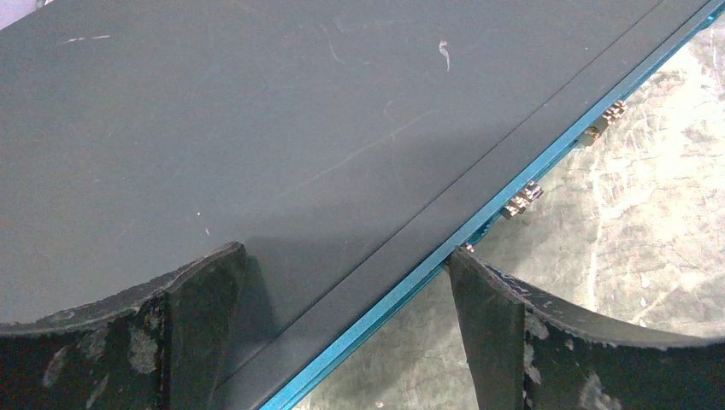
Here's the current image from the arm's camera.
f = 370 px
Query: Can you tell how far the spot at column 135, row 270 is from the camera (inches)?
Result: 5.7 in
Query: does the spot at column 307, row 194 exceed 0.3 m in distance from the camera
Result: no
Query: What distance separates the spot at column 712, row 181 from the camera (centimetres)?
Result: 18.8 cm
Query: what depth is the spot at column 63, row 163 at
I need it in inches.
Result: 6.8 in
